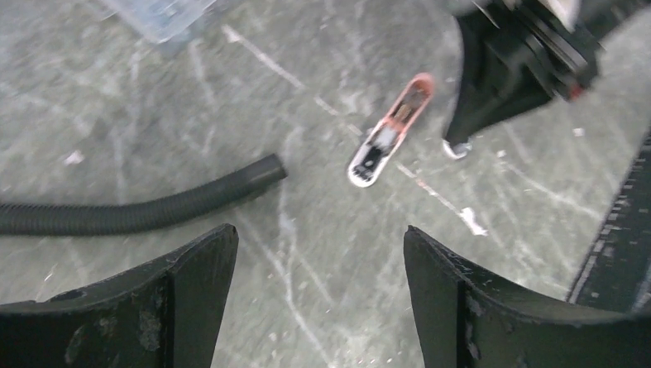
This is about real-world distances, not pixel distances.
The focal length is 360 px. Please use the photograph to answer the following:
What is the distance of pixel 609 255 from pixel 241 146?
39.0cm

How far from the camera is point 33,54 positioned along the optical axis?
0.315 meters

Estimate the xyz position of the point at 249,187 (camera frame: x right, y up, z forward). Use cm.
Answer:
(-6.3, -0.3, 29.6)

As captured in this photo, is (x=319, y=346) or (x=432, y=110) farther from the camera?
(x=432, y=110)

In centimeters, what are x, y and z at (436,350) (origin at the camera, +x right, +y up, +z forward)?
(3.2, -4.9, 10.2)

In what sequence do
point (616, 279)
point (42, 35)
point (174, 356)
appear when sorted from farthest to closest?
point (616, 279) → point (42, 35) → point (174, 356)

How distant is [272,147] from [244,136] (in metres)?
0.027

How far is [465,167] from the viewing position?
35.9 centimetres

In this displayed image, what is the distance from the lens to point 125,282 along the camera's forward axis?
0.284 ft

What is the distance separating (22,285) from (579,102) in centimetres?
56.6

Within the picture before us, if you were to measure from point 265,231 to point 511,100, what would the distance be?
21.7cm

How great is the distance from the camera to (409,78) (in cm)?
37.3

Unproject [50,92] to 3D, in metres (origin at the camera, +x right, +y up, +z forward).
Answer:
(-0.236, 0.079, 0.310)

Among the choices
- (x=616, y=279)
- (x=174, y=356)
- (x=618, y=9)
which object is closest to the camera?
(x=174, y=356)

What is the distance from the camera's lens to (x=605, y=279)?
0.354 metres

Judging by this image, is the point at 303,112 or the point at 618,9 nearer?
the point at 618,9

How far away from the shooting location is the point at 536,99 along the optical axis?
0.807 ft

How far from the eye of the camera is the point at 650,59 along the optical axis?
0.438 m

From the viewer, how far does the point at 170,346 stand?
0.295 feet

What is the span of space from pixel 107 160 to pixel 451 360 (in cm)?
31.2

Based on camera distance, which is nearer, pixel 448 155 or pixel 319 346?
pixel 319 346

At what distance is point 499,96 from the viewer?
0.220 m

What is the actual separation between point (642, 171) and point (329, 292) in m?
0.383
